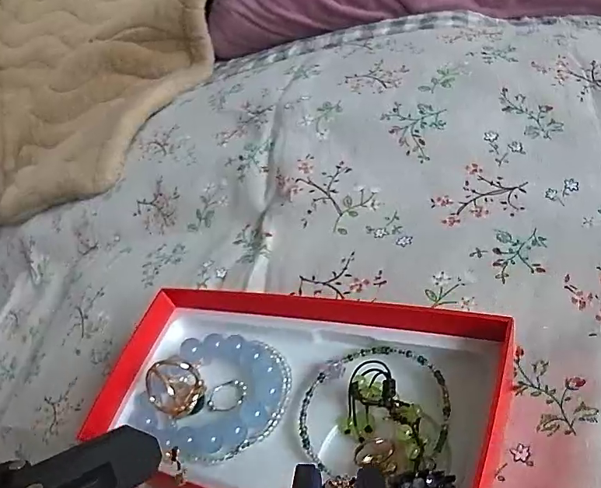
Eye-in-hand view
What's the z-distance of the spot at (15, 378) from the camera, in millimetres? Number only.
384
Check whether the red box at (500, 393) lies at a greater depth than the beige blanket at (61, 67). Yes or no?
no
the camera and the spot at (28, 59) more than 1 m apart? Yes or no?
no
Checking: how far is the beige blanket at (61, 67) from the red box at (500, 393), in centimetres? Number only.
72.4
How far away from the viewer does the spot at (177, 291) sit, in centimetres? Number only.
24.9
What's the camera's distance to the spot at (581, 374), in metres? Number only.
0.184
